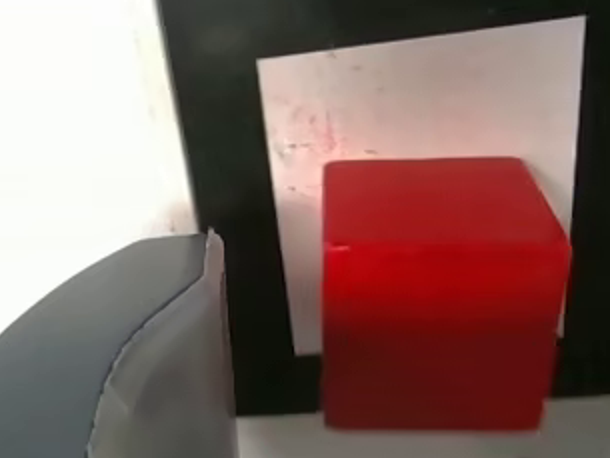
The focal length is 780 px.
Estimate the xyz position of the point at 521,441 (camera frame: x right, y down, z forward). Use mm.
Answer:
(54, 53, 198)

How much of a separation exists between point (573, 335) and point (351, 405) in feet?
0.22

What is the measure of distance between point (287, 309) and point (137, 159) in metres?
0.05

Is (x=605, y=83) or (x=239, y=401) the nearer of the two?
(x=605, y=83)

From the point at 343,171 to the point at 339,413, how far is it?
49 mm

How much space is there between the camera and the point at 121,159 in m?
0.17

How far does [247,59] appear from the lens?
159 mm

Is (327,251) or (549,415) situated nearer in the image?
(327,251)

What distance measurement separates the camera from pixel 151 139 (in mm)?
166

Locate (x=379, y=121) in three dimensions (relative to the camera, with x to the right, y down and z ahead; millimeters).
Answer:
(14, -21, 164)

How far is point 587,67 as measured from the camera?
160 mm

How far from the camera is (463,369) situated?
0.459ft

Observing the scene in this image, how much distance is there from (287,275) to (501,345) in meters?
0.06

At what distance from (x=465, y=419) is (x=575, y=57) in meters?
0.07

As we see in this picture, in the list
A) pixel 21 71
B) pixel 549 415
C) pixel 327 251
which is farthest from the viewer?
pixel 549 415

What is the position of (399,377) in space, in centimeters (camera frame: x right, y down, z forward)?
(1.7, 2.7, 14.1)

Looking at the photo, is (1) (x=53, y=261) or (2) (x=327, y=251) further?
(1) (x=53, y=261)

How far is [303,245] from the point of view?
17.6 centimetres

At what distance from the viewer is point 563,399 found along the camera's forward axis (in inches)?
7.55

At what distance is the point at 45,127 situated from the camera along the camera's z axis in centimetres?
16.5

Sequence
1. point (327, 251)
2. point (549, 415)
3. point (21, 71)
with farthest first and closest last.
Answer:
point (549, 415) → point (21, 71) → point (327, 251)

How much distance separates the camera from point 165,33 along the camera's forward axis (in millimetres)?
157

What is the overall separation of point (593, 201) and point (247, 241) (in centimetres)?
7.3
